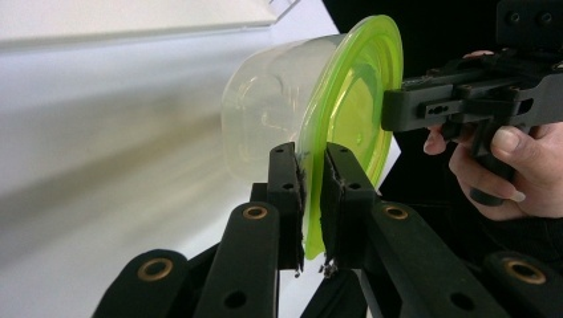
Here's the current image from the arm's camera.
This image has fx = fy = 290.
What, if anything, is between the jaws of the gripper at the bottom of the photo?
The jaws are gripping the rim of a bright yellow-green lid on a clear plastic container.
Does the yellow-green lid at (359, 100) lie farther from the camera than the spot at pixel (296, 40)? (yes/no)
No.
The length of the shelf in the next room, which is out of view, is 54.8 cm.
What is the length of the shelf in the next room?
54.8 cm
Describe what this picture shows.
A black gripper pinches the yellow-green lid of a clear plastic container in front of a white surface, while a hand on the right holds another black device against the lid.
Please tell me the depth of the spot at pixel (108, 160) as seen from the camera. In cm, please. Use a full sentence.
Looking through the camera, the spot at pixel (108, 160) is about 17.4 cm away.
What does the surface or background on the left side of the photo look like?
It is a plain, smooth white surface with soft shadows across it.
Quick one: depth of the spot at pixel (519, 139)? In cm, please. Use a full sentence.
Looking through the camera, the spot at pixel (519, 139) is about 17.5 cm away.
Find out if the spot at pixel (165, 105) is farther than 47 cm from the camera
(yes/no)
No.
